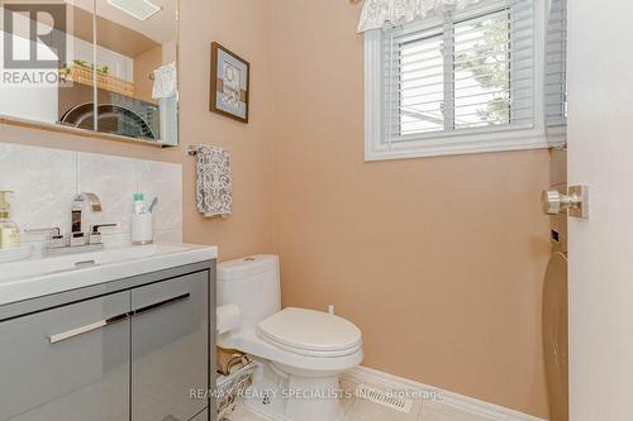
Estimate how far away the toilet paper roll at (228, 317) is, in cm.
138.0
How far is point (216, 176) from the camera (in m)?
1.575
